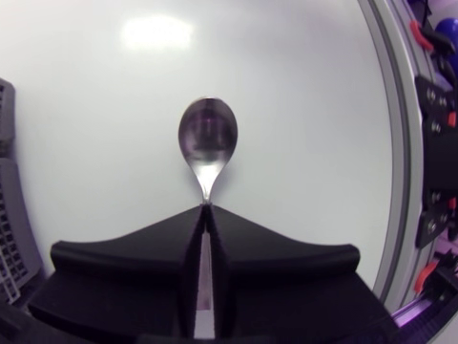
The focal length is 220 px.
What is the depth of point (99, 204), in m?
0.124
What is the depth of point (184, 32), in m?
0.132
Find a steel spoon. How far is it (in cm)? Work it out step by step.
Position in the image: (207, 136)
Edges: (180, 148), (235, 148)
Span in the image = 235 − 180 = 55 px
True span ≈ 2.7 cm
Distance from the camera = focal length × true span / span in the image = 220 × 2.7 / 55 = 10.8 cm
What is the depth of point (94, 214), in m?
0.124
